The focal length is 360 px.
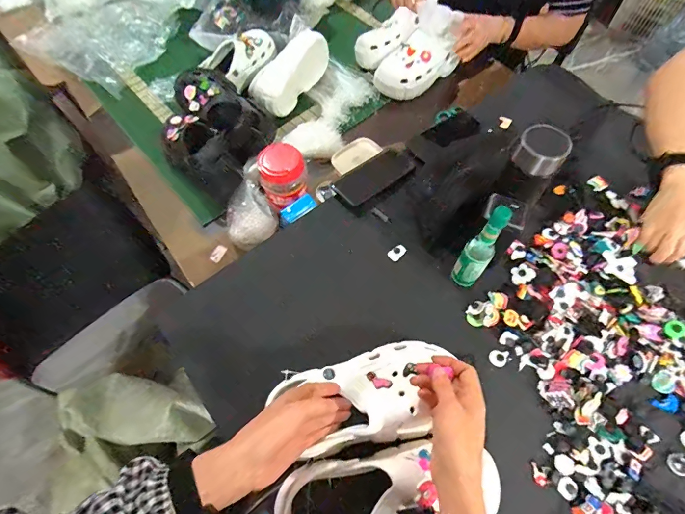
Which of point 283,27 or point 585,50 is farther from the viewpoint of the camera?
point 585,50

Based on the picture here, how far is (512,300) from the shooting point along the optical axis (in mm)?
573

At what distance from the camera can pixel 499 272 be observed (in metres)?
0.592

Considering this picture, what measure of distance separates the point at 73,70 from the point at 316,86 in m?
0.689

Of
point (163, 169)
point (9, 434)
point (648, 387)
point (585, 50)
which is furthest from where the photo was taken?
point (585, 50)

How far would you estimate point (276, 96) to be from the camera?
0.871 m

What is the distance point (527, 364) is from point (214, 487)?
0.438 meters

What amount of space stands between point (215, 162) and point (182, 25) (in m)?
0.500

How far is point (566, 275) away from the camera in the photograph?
22.77 inches

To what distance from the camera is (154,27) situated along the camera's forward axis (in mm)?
1000

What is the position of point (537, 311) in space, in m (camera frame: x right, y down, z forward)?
(0.298, 0.083, 0.557)

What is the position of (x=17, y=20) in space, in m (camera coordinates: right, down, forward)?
(-0.962, -0.699, 1.079)

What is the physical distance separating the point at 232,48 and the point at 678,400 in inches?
42.33

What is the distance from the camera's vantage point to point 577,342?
53.2cm

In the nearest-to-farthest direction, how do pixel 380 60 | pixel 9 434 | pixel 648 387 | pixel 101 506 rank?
pixel 101 506, pixel 648 387, pixel 380 60, pixel 9 434

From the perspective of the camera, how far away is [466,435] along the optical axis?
1.162 ft

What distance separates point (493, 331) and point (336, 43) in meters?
0.950

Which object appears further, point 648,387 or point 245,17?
point 245,17

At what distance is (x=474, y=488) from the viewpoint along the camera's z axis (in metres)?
0.327

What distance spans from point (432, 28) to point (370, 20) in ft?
0.847

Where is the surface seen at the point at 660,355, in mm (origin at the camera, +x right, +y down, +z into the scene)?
(451, 140, 518)

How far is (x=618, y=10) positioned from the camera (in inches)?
72.02

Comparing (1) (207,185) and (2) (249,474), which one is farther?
(1) (207,185)
